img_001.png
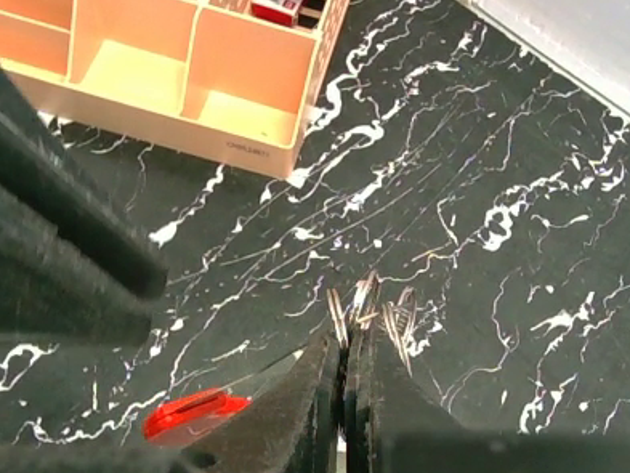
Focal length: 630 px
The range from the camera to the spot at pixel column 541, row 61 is 57.0 cm.
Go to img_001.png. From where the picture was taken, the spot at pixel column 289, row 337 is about 43.0 cm away.
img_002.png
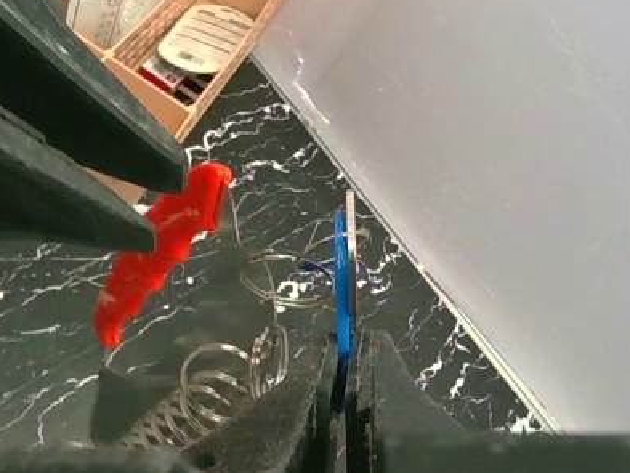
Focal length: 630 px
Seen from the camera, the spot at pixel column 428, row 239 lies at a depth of 76.1 cm.
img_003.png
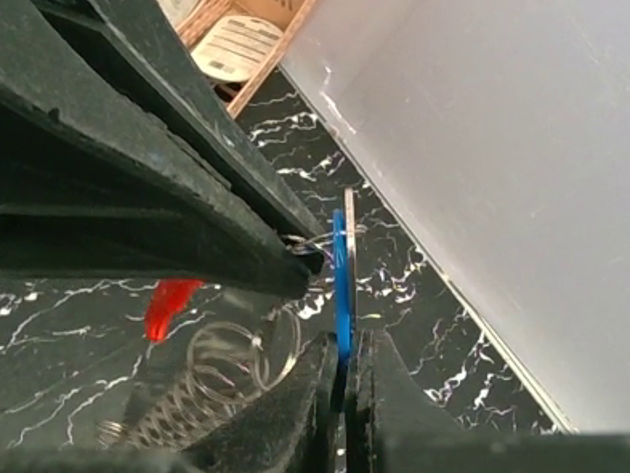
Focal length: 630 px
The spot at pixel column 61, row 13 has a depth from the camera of 11.8 cm.
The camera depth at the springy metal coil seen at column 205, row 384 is 53.6 cm.
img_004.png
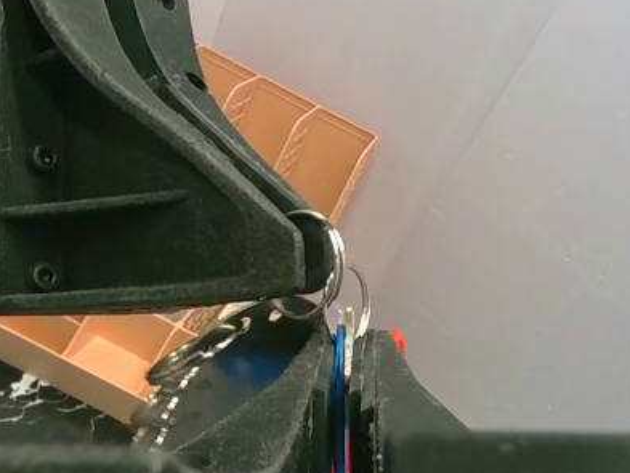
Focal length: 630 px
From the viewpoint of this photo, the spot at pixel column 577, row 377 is 66.8 cm away.
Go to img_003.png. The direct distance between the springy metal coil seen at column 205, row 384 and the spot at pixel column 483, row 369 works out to 32.6 cm.
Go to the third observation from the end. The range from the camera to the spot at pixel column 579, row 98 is 59.6 cm.
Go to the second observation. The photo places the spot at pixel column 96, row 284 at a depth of 54.4 cm.
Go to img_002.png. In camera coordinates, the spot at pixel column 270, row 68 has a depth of 79.0 cm.
